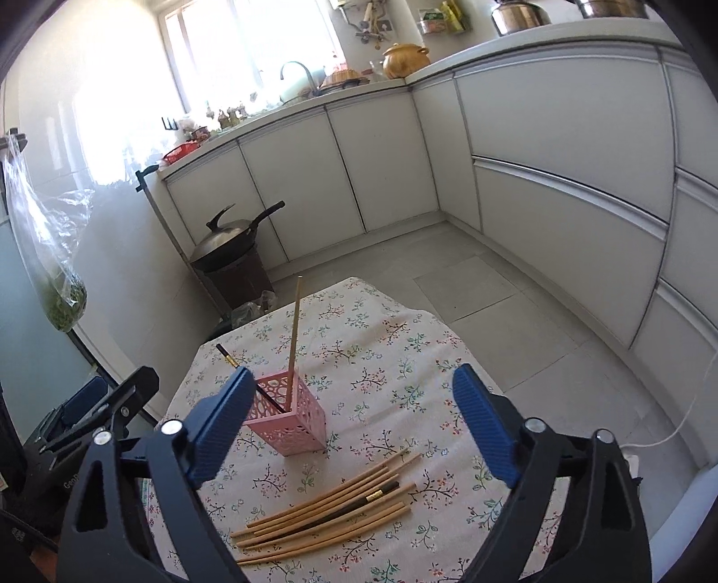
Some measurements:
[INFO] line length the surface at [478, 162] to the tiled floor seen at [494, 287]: 444 mm.
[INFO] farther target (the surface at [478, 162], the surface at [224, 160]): The surface at [224, 160].
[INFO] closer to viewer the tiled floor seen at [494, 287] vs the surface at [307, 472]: The surface at [307, 472].
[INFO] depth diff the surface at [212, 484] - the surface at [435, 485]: 58 mm.
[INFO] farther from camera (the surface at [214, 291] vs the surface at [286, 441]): The surface at [214, 291].
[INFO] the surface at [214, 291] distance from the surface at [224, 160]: 588 mm.
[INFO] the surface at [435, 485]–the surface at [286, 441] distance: 193 mm.
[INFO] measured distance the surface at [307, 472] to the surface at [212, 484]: 166 mm.
